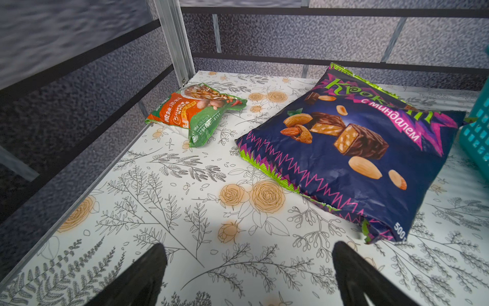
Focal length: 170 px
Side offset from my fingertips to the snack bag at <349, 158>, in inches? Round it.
4 inches to the right

